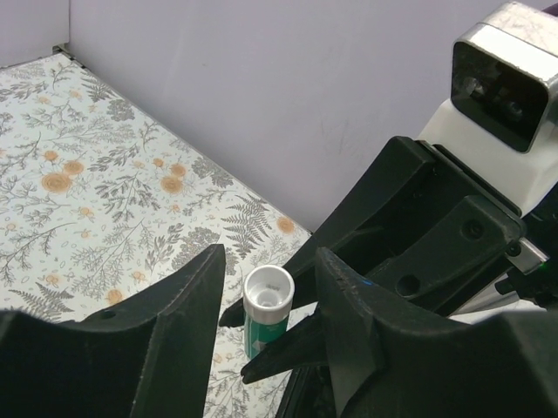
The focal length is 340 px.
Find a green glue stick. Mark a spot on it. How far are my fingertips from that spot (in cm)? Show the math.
Where the fingertips would meet: pixel (269, 253), depth: about 14.9 cm
Green glue stick: pixel (268, 289), depth: about 12.9 cm
Ahead = object depth - fingertip depth = 12.9 - 14.9 = -2.0 cm
Right of the fingertips: about 0.0 cm
Down from the fingertips: about 1.1 cm
Straight-line distance = sqrt(ahead^2 + right^2 + down^2) = sqrt((-2.0)^2 + 0.0^2 + 1.1^2) = 2.3 cm
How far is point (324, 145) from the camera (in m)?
0.633
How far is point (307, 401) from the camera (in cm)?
50.4
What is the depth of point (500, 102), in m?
0.129
